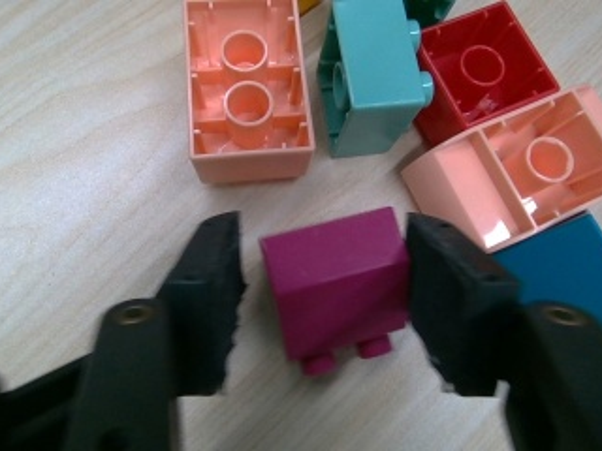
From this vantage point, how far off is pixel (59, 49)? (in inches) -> 5.2
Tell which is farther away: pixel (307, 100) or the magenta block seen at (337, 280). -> pixel (307, 100)
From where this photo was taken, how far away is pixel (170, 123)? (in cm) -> 12.8
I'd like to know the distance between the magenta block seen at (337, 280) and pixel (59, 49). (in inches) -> 4.8
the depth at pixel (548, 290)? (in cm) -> 10.4
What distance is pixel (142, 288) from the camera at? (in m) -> 0.116
